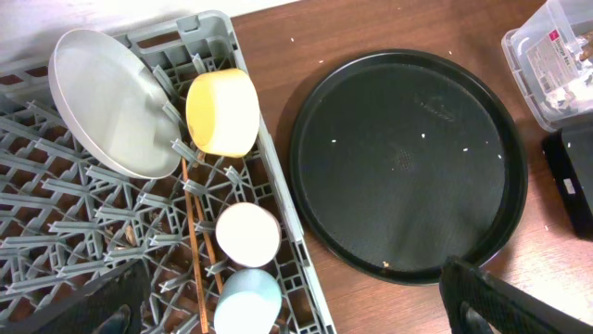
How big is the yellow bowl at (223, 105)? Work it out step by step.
True size ~ 10.3 cm
Opposite edges: (222, 70), (222, 155)
Apparent size = 155 - 70 = 85 px
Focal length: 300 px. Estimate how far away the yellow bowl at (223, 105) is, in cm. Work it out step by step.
Distance = focal length * true size / apparent size = 300 * 10.3 / 85 = 36.4 cm
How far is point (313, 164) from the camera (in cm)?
46.3
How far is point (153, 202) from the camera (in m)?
0.40
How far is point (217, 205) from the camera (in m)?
0.43
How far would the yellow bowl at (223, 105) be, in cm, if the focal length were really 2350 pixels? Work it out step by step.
Distance = focal length * true size / apparent size = 2350 * 10.3 / 85 = 284.8 cm
